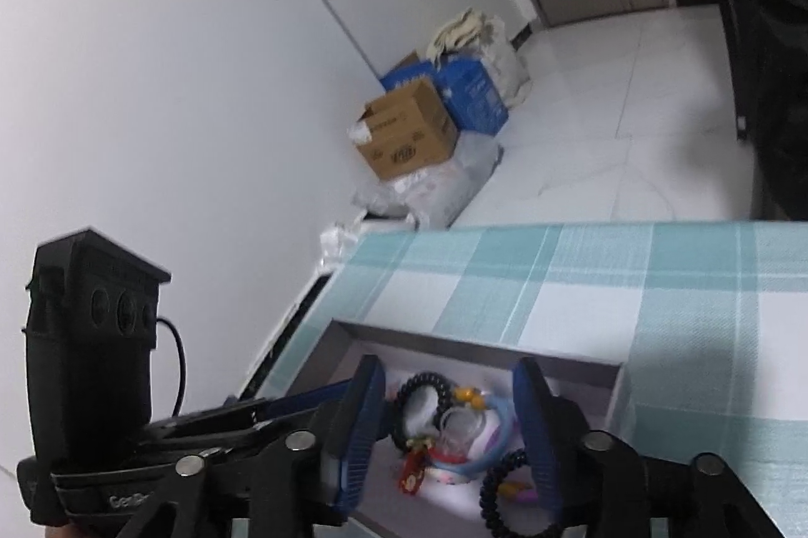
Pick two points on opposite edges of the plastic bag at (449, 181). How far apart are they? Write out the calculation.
Physical size ≈ 40.2 cm
Endpoints: (389, 216), (501, 153)
Size in pixels = √((501 - 389)² + (216 - 153)²) = 129 px
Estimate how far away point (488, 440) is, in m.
0.19
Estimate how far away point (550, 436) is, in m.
0.08
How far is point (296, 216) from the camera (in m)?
1.07
